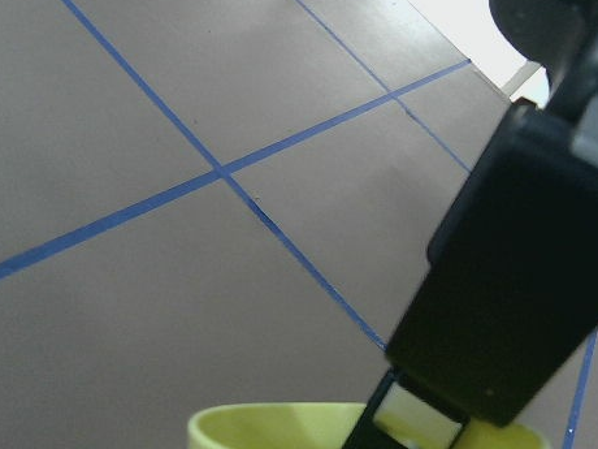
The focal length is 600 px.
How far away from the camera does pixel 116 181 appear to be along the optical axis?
461mm

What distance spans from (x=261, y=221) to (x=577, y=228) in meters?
0.428

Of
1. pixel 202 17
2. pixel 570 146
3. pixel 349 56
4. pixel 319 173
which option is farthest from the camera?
pixel 349 56

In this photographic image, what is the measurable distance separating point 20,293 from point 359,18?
2.483ft

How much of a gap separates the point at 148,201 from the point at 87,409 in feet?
0.569

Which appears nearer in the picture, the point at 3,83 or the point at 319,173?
the point at 3,83

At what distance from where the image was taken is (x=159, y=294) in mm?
420

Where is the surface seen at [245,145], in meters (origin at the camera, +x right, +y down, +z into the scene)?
(-0.052, -0.077, 0.583)

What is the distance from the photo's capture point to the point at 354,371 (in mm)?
478

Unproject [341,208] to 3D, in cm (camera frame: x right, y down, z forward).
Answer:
(4.3, -1.6, 60.8)

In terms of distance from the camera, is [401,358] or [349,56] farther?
[349,56]

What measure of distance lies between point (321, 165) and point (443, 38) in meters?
0.650

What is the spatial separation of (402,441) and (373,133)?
617 mm

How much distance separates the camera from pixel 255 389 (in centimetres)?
41.6

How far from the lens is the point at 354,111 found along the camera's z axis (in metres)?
0.757

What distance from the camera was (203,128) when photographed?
56.3 cm

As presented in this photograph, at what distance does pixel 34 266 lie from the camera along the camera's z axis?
380 mm

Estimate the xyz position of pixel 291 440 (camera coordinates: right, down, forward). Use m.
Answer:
(-0.002, 0.064, 0.182)

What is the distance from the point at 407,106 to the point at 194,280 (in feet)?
1.708

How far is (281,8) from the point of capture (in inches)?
32.43

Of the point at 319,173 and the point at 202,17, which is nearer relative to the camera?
the point at 319,173

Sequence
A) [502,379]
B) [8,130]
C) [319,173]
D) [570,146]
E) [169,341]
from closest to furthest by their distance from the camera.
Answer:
[570,146] < [502,379] < [169,341] < [8,130] < [319,173]

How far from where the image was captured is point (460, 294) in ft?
0.402
